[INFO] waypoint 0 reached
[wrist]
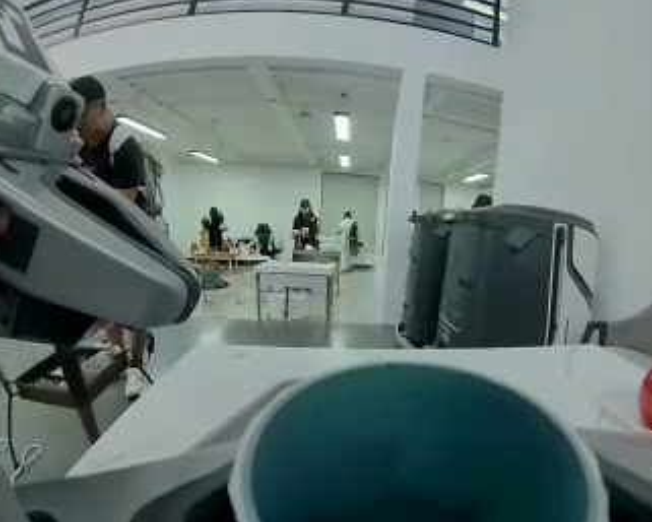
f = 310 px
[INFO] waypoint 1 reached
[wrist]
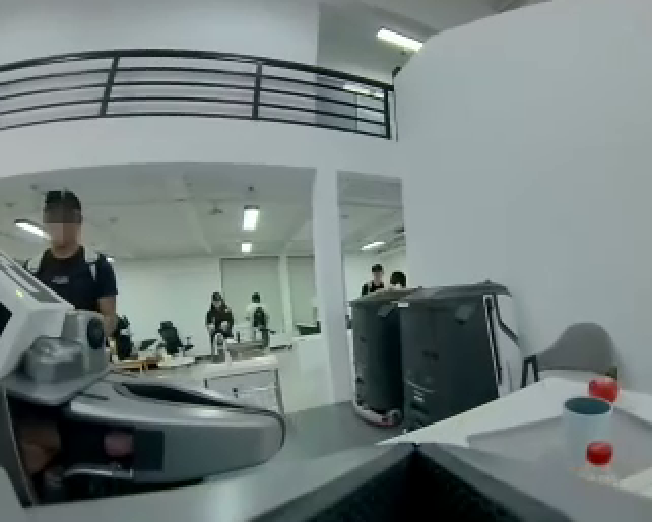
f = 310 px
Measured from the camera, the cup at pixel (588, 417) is 30 centimeters away.
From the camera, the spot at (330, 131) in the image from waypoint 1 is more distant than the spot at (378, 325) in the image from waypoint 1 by 93 centimeters.
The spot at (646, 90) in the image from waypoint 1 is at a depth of 90 centimeters.
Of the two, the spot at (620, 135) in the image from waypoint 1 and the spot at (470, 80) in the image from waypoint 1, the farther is the spot at (470, 80) in the image from waypoint 1.
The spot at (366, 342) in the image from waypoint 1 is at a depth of 235 centimeters.
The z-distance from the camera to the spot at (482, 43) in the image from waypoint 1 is 207 centimeters.
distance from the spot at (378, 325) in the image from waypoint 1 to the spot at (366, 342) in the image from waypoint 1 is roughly 18 centimeters
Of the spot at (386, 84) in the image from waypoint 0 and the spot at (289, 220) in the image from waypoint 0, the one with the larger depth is the spot at (289, 220) in the image from waypoint 0.
